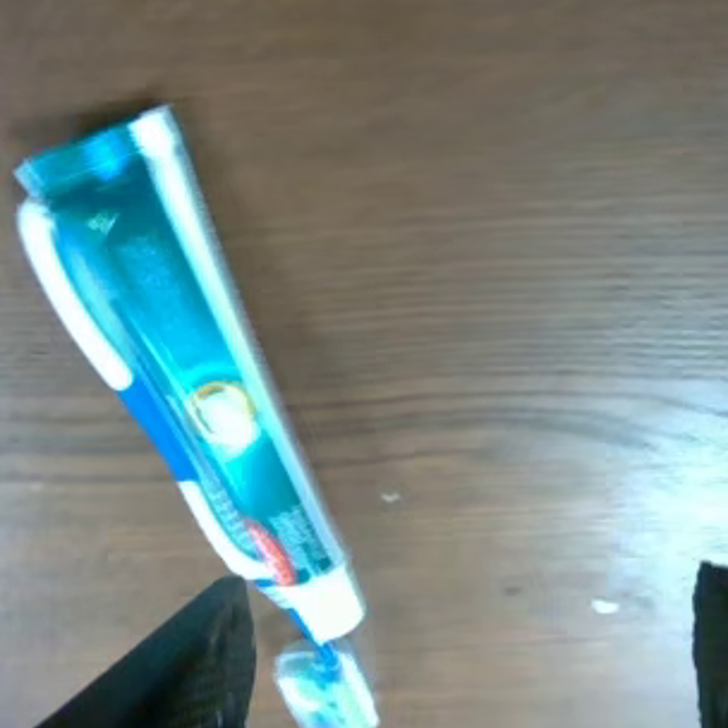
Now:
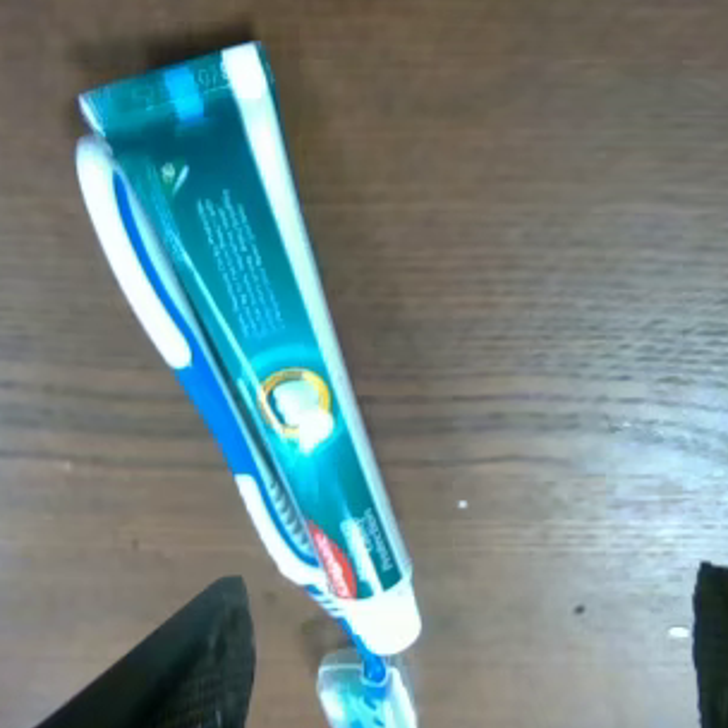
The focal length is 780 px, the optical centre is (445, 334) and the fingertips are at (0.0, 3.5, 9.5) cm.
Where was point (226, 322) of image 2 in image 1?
[154, 346]
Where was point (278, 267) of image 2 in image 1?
[194, 295]
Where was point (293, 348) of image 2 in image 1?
[213, 365]
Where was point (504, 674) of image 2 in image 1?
[451, 656]
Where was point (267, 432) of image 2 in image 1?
[198, 440]
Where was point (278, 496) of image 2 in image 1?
[223, 500]
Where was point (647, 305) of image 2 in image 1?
[529, 307]
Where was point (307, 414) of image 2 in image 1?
[231, 421]
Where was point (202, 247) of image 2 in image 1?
[130, 285]
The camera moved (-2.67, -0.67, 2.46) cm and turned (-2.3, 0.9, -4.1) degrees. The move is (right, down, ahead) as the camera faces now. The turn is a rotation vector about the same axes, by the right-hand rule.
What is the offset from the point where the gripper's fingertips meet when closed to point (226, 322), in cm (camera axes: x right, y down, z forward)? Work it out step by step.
Match in image 1: (154, 346)
Lens distortion: small
With the camera's turn undone = (154, 346) rotated by (2.3, -0.9, 4.1) degrees = (141, 293)
Shift in x = 141 - 226 = -85 px
Pixels from centre = 141 - 445 = -304 px
Depth = (focal length · move right - pixels from centre · move ahead) / shift = (780 · (-2.67) - (-304) · 2.46) / (-85) = (-2082.6 - (-747.84)) / (-85) = -1334.76 / (-85) = 15.7 cm
Right of the camera = (x - centre x) · depth / focal length = (226 - 445) · 15.7 / 780 = -4.4 cm
Down from the camera = (y - centre y) · depth / focal length = (322 - 334) · 15.7 / 780 = -0.2 cm
Offset = (right, down, depth) - fingertips = (-4.4, -0.2, 15.7) - (0.0, 3.5, 9.5) = (-4.4, -3.7, 6.2) cm
Would the fingertips close on that exact spot? no
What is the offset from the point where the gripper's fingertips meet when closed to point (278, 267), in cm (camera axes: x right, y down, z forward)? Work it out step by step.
Match in image 1: (194, 295)
Lens distortion: small
With the camera's turn undone = (194, 295) rotated by (2.3, -0.9, 4.1) degrees = (184, 245)
Shift in x = 184 - 278 = -94 px
Pixels from centre = 184 - 445 = -261 px
Depth = (focal length · move right - pixels from centre · move ahead) / shift = (780 · (-2.67) - (-261) · 2.46) / (-94) = (-2082.6 - (-642.06)) / (-94) = -1440.54 / (-94) = 15.3 cm
Right of the camera = (x - centre x) · depth / focal length = (278 - 445) · 15.3 / 780 = -3.3 cm
Down from the camera = (y - centre y) · depth / focal length = (267 - 334) · 15.3 / 780 = -1.3 cm
Offset = (right, down, depth) - fingertips = (-3.3, -1.3, 15.3) - (0.0, 3.5, 9.5) = (-3.3, -4.8, 5.8) cm
Would the fingertips close on that exact spot? no
